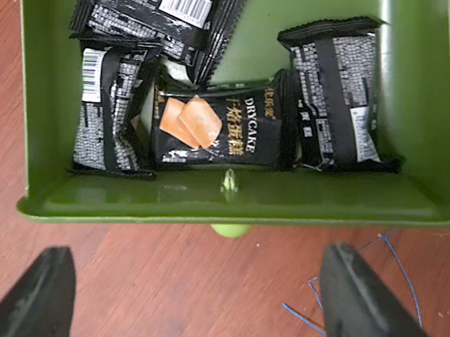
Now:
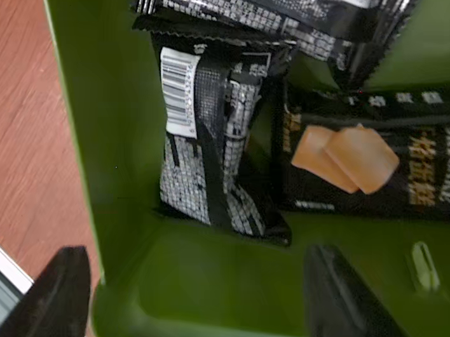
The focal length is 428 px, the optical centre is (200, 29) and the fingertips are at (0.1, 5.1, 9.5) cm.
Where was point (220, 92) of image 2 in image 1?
[115, 70]
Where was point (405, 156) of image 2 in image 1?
[225, 120]
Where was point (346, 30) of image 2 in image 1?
[190, 41]
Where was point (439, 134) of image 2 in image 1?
[242, 104]
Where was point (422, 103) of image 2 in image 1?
[234, 87]
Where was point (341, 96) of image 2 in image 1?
[191, 87]
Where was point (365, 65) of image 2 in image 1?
[204, 65]
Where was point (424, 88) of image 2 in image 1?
[237, 82]
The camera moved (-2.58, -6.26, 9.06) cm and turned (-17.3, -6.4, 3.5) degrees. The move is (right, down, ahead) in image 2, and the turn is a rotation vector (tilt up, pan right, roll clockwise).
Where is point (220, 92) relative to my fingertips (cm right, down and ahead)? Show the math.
Same point in image 1: (115, 70)
Lens distortion: small
Without the rotation = (115, 70) rotated by (17.3, 6.4, -3.5) degrees = (162, -57)
Disparity in y = -57 - 92 = -149 px
Pixels from centre = -57 - 29 = -86 px
Depth = (focal length × move down - pixels from centre × move ahead) / disparity = (428 × (-6.26) - (-86) × 9.06) / (-149) = (-2679.28 - (-779.16)) / (-149) = -1900.12 / (-149) = 12.8 cm
Right of the camera = (x - centre x) × depth / focal length = (220 - 200) × 12.8 / 428 = 0.6 cm
Down from the camera = (y - centre y) × depth / focal length = (92 - 29) × 12.8 / 428 = 1.9 cm
Offset = (right, down, depth) - fingertips = (0.6, 1.9, 12.8) - (0.1, 5.1, 9.5) = (0.5, -3.2, 3.3) cm
Between the fingers? no
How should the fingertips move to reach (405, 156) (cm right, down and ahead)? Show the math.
Same point in image 1: (225, 120)
Lens distortion: small
Without the rotation = (225, 120) rotated by (17.3, 6.4, -3.5) degrees = (275, -14)
Disparity in y = -14 - 156 = -170 px
Pixels from centre = -14 - 29 = -43 px
Depth = (focal length × move down - pixels from centre × move ahead) / disparity = (428 × (-6.26) - (-43) × 9.06) / (-170) = (-2679.28 - (-389.58)) / (-170) = -2289.7 / (-170) = 13.5 cm
Right of the camera ≈ 6.5 cm
Down from the camera ≈ 3.7 cm
Offset = (right, down, depth) - fingertips = (6.5, 3.7, 13.5) - (0.1, 5.1, 9.5) = (6.4, -1.4, 4.0) cm
Between the fingers? no
